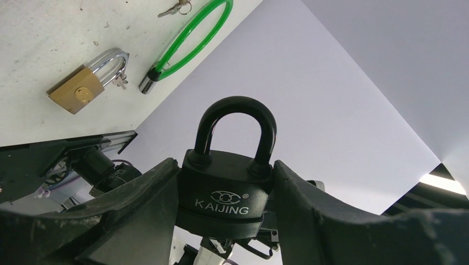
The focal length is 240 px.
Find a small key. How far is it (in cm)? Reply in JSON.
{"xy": [168, 12], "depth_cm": 32.9}
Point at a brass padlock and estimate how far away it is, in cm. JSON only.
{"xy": [83, 86], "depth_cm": 27.2}
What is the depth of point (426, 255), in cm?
3.1
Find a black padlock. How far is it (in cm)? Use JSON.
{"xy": [225, 179], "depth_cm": 12.5}
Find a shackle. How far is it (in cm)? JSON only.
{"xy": [236, 104], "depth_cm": 11.7}
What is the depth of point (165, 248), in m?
0.113
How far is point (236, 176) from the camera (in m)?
0.129
